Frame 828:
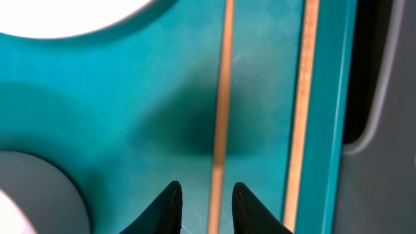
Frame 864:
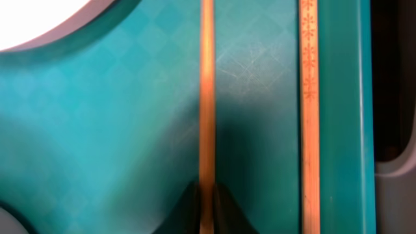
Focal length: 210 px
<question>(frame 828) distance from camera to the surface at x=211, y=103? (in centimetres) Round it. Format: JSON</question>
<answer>{"answer_cm": 13}</answer>
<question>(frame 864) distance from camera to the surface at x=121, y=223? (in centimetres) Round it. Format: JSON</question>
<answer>{"answer_cm": 10}</answer>
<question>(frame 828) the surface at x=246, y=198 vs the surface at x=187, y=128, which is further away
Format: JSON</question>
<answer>{"answer": "surface at x=187, y=128"}</answer>
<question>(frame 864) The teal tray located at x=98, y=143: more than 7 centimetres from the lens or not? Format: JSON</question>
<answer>{"answer": true}</answer>
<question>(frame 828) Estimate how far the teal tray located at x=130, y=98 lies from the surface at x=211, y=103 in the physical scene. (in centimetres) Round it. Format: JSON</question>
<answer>{"answer_cm": 5}</answer>
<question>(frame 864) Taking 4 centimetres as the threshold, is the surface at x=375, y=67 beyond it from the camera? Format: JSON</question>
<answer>{"answer": true}</answer>
